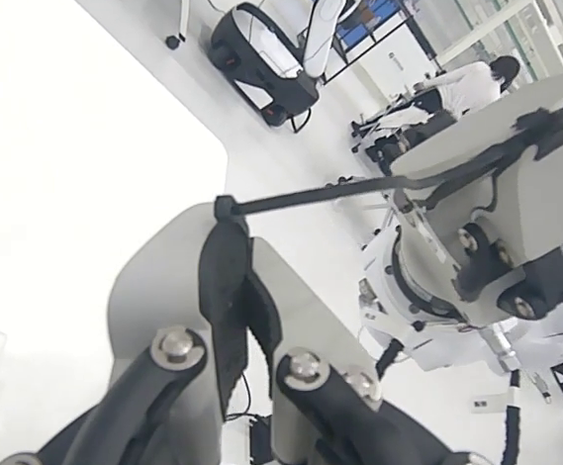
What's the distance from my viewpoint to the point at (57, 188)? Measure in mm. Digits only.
404

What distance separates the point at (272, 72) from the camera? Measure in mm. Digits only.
2628

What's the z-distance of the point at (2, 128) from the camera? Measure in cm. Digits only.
38.5

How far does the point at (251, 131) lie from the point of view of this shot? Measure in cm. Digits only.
270.5

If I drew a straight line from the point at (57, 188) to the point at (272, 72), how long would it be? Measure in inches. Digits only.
93.8

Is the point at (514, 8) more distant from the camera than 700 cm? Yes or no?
No.

